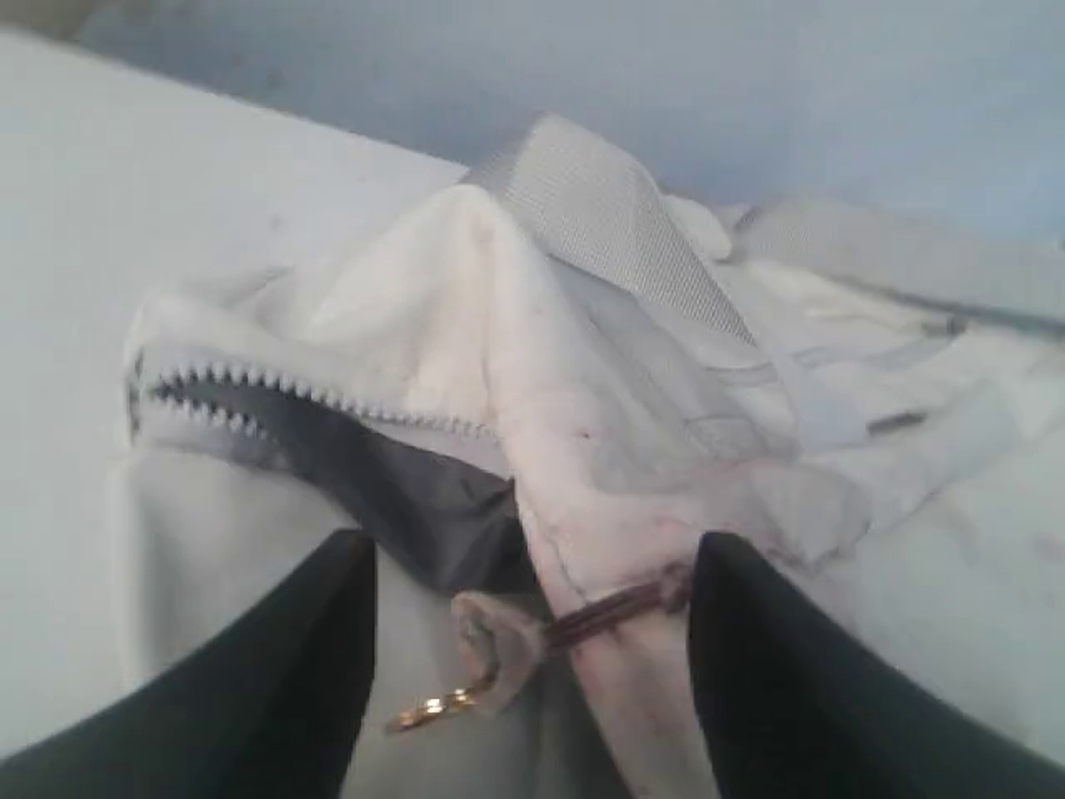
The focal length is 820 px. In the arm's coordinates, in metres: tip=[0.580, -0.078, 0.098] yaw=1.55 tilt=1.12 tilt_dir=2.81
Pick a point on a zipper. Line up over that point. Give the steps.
Zipper: at (275, 401)
Going straight down, the gripper lands at: (306, 731)
Offset right in the picture ≈ -0.032 m
Offset up in the picture ≈ 0.054 m
Picture right, in the arm's axes = (cos(yaw), sin(yaw)) = (cos(1.55), sin(1.55)) = (0.021, 1.000)
Picture up, in the arm's axes = (-sin(yaw), cos(yaw)) = (-1.000, 0.021)
Move = offset right × picture right + offset up × picture up = -0.032 × (0.021, 1.000) + 0.054 × (-1.000, 0.021) = (-0.055, -0.031) m
New position = tip + move = (0.580, -0.078) + (-0.055, -0.031) = (0.525, -0.109) m
Length of the move = √((-0.055)² + (-0.031)²) = 0.063 m
Lined up before moving (within 0.02 m)? 0.063 ≥ 0.02, so no
